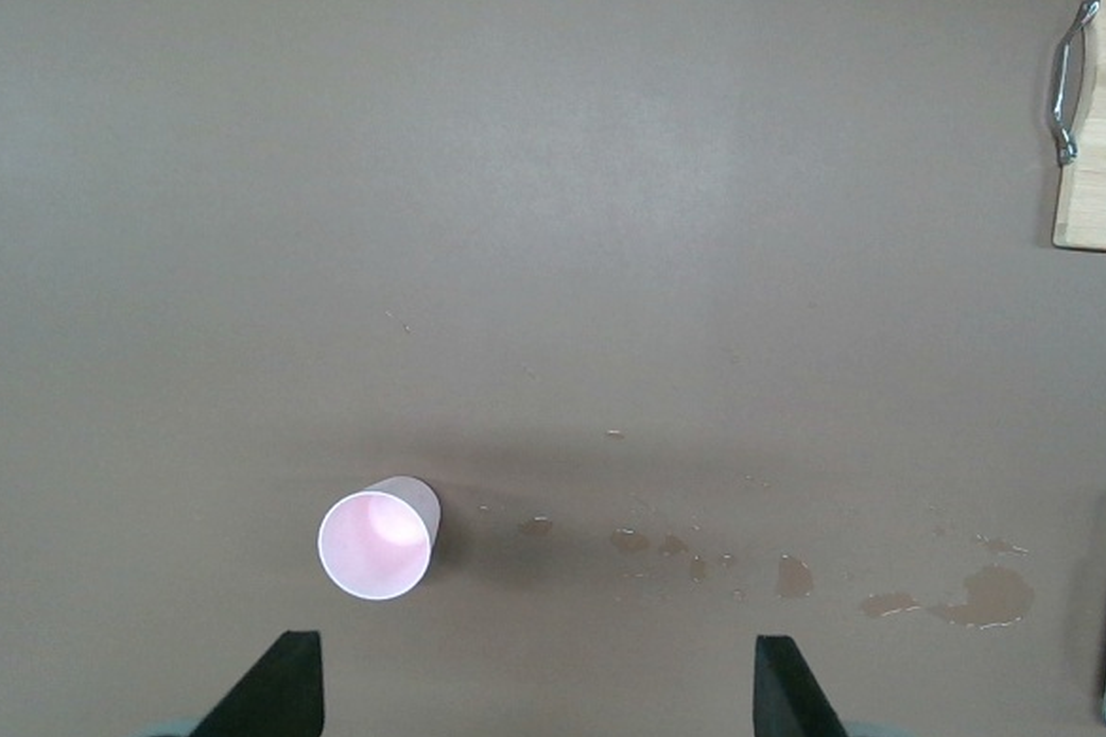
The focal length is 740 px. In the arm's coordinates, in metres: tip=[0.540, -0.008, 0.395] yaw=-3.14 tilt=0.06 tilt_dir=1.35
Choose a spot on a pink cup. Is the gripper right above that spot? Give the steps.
Pink cup: pixel (379, 531)
Going straight down, the gripper lands at: (582, 379)
Gap right in the picture: about -0.160 m
Gap up in the picture: about -0.116 m
Picture right, in the arm's axes = (cos(yaw), sin(yaw)) = (cos(-3.14), sin(-3.14)) = (-1.000, -0.002)
Picture up, in the arm's axes = (-sin(yaw), cos(yaw)) = (0.002, -1.000)
Move = gap right * picture right + gap up * picture up = -0.160 * (-1.000, -0.002) + (-0.116) * (0.002, -1.000) = (0.160, 0.116) m
Goal = tip + move = (0.540, -0.008) + (0.160, 0.116) = (0.700, 0.108) m
Distance to move = sqrt(0.160^2 + 0.116^2) = 0.198 m
Lined up (within 0.02 m)? 0.198 >= 0.02, so no
